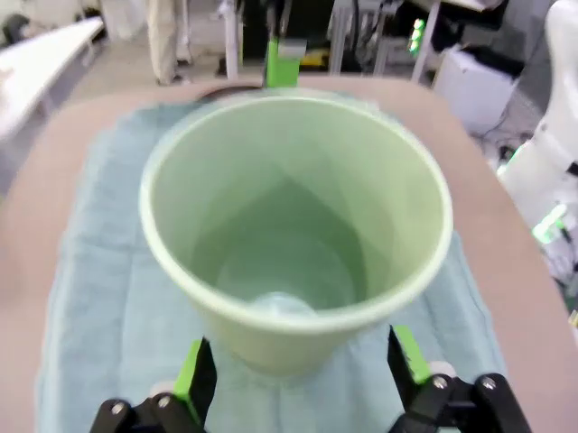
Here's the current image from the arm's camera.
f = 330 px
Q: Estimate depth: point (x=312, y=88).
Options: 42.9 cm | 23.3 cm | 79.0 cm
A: 42.9 cm
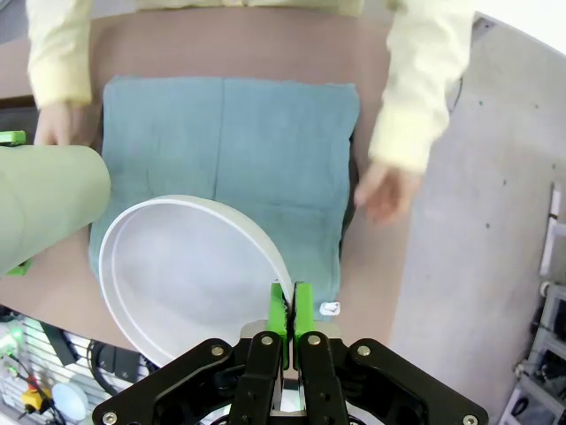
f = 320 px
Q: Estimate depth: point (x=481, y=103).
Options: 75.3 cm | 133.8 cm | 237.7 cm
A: 133.8 cm
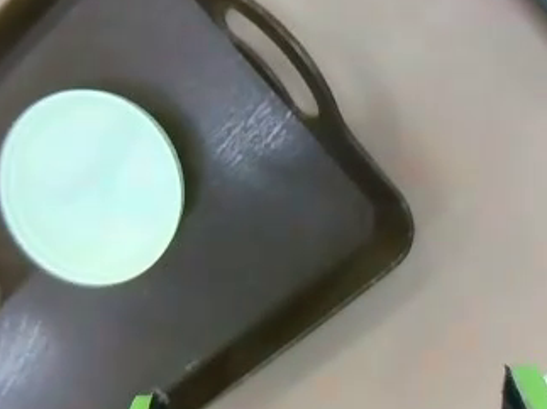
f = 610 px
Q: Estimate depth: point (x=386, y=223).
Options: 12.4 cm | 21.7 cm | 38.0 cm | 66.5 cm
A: 38.0 cm
